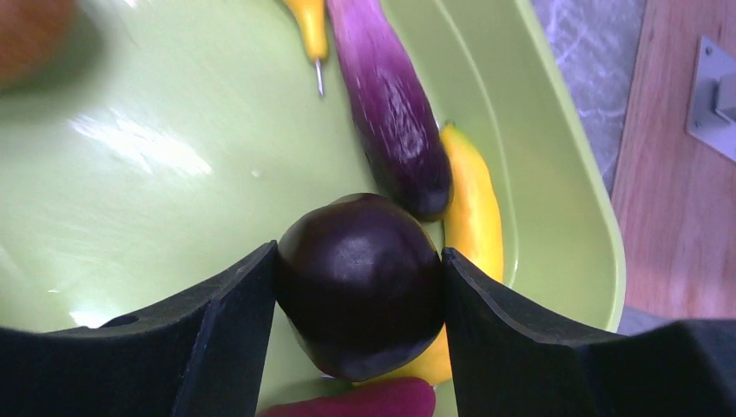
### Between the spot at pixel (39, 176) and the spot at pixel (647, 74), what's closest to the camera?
The spot at pixel (39, 176).

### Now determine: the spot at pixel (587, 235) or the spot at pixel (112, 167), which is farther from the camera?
I'd go with the spot at pixel (587, 235).

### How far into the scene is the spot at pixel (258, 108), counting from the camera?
Estimated at 20.5 cm.

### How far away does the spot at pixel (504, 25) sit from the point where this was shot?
I'd estimate 19.0 cm.

